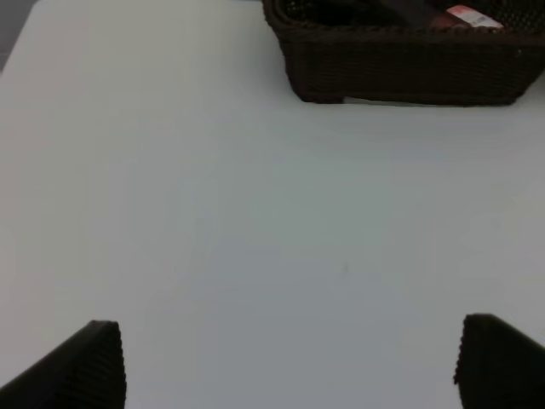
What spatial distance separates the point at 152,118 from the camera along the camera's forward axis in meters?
0.508

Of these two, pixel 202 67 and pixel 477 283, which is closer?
pixel 477 283

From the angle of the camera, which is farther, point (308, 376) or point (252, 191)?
point (252, 191)

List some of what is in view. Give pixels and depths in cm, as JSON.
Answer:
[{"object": "dark basket", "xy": [408, 68], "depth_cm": 47.7}]

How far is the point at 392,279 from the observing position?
415 millimetres

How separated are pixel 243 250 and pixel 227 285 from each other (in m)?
0.034

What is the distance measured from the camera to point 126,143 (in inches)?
19.19

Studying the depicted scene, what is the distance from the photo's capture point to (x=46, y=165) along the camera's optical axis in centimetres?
46.5

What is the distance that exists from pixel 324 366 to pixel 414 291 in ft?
0.318

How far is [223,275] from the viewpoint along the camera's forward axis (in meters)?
0.410

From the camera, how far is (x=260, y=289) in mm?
404

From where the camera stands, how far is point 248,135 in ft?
1.651

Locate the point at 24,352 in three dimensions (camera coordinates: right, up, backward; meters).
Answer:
(-0.176, -0.102, -0.364)

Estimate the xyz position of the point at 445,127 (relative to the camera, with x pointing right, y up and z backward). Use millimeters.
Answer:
(169, 79, -519)

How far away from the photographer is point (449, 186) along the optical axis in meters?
0.475

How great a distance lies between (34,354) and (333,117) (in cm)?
33.7

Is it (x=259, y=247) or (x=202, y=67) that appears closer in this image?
(x=259, y=247)

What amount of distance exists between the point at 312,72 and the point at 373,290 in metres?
0.212
